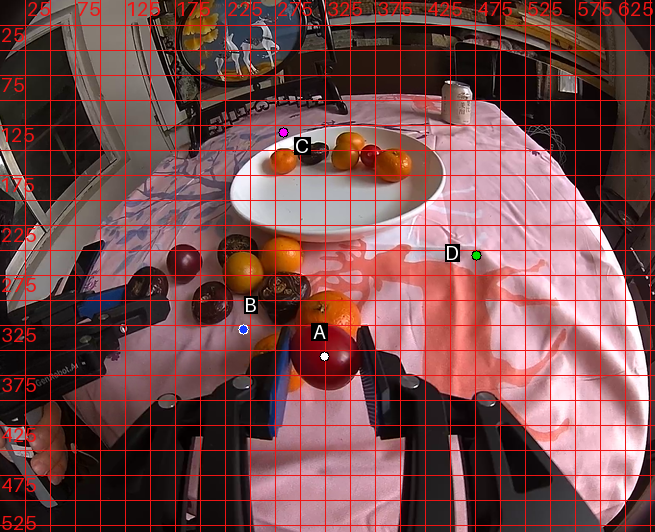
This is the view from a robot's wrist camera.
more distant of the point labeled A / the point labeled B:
the point labeled B
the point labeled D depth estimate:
20.7cm
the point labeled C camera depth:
47.3cm
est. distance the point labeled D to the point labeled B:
21.5cm
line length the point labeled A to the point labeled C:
49.3cm
